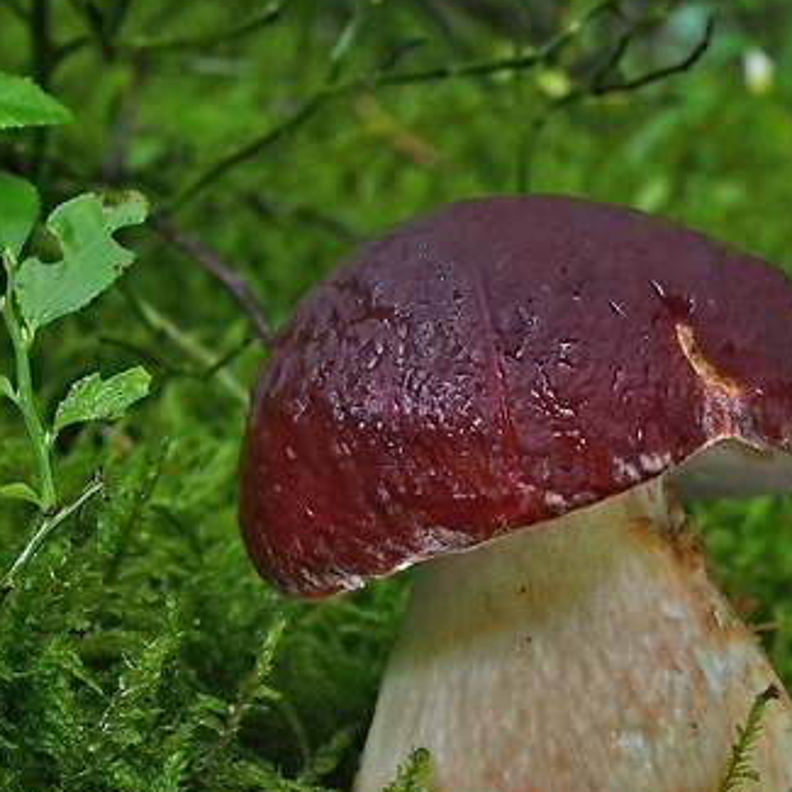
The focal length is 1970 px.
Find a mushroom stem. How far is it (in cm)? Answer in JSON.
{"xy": [583, 698], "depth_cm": 33.4}
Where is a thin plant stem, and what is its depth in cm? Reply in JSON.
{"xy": [28, 393], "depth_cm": 29.9}
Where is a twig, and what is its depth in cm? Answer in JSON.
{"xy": [10, 578], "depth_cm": 29.7}
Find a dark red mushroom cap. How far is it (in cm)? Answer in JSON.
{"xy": [527, 386], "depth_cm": 29.9}
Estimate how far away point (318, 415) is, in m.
0.310
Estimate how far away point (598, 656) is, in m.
0.336
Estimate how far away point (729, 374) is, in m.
0.308
